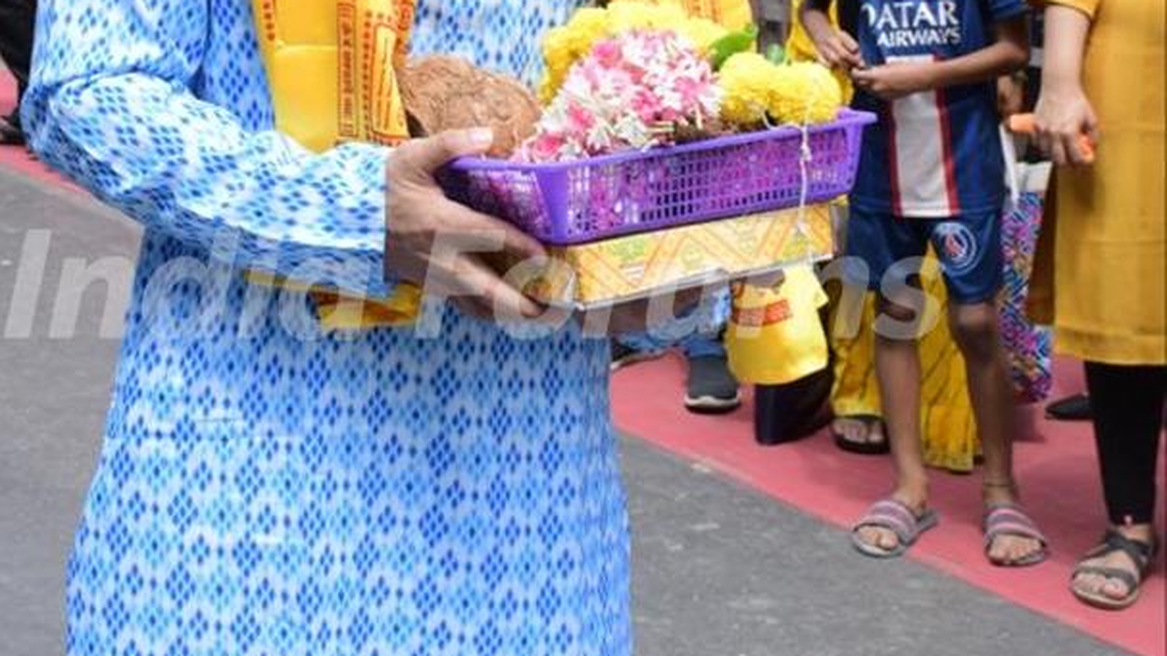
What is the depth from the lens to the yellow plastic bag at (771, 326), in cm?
210.4
